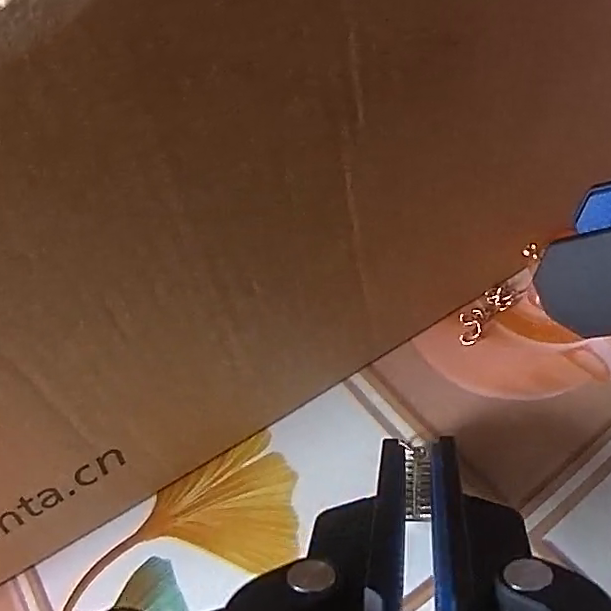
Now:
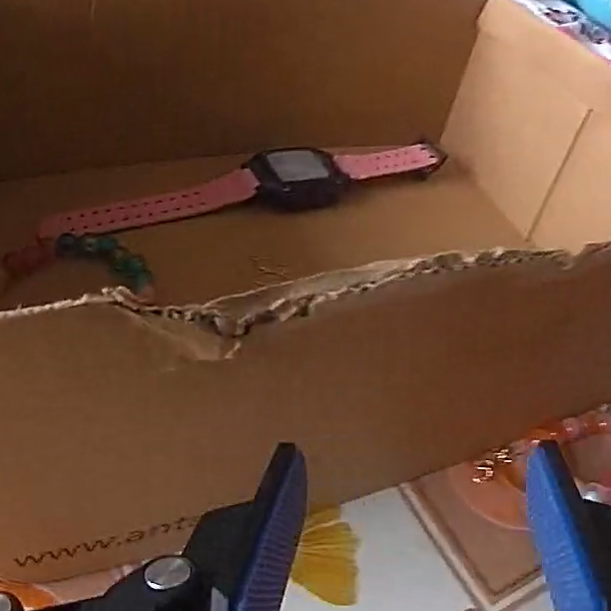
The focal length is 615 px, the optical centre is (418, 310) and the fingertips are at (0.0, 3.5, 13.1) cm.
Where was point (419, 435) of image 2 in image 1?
[328, 288]
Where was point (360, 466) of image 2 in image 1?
[244, 368]
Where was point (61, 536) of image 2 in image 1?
out of view
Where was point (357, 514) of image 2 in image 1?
[291, 437]
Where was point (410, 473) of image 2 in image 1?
[360, 357]
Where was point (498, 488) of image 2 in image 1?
[491, 345]
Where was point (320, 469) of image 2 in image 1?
[180, 381]
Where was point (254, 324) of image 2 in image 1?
out of view
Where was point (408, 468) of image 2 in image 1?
[346, 347]
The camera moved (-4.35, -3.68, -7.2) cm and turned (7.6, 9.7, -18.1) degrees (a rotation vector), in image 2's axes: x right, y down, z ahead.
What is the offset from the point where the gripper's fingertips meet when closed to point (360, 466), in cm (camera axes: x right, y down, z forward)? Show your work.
Match in image 1: (244, 368)
Lens distortion: small
Without the rotation = (244, 368) rotated by (-7.6, -9.7, 18.1) degrees = (98, 378)
Parallax in x = 98 - 360 = -262 px
Pixels from centre = 98 - 418 = -320 px
Depth = (focal length * move right - pixels from centre * move ahead) / parallax = (615 * (-4.35) - (-320) * (-7.2)) / (-262) = (-2675.25 - 2304) / (-262) = -4979.25 / (-262) = 19.0 cm
Right of the camera = (x - centre x) * depth / focal length = (360 - 418) * 19.0 / 615 = -1.8 cm
Down from the camera = (y - centre y) * depth / focal length = (466 - 310) * 19.0 / 615 = 4.8 cm
From the fingertips = (right, down, depth) - fingertips = (-1.8, 4.8, 19.0) - (0.0, 3.5, 13.1) = (-1.8, 1.3, 5.9) cm
Would closing now pinch that exact spot? no
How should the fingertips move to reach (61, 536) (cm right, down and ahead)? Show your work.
Match in image 1: out of view, so can't triangulate
Estimated depth ≈ 13.7 cm
Right of the camera ≈ -9.6 cm
Down from the camera ≈ 6.1 cm
From the fingertips = (right, down, depth) - fingertips = (-9.6, 6.1, 13.7) - (0.0, 3.5, 13.1) = (-9.6, 2.6, 0.6) cm
Would closing now pinch that exact spot? no
